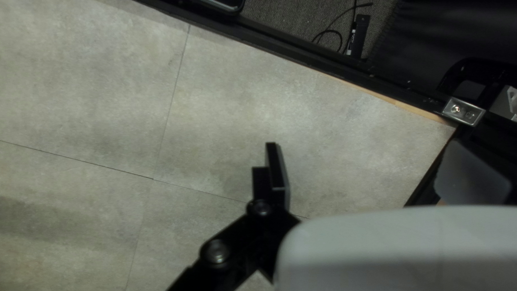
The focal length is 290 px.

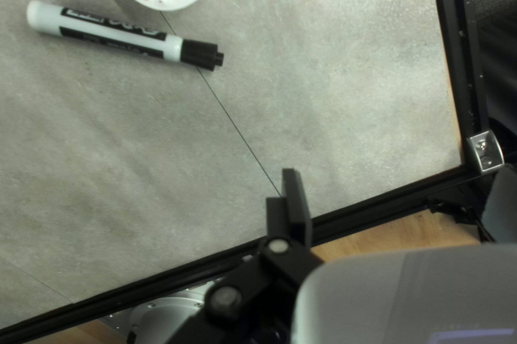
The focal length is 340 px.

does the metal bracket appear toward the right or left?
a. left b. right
b

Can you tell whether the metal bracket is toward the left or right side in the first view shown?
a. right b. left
a

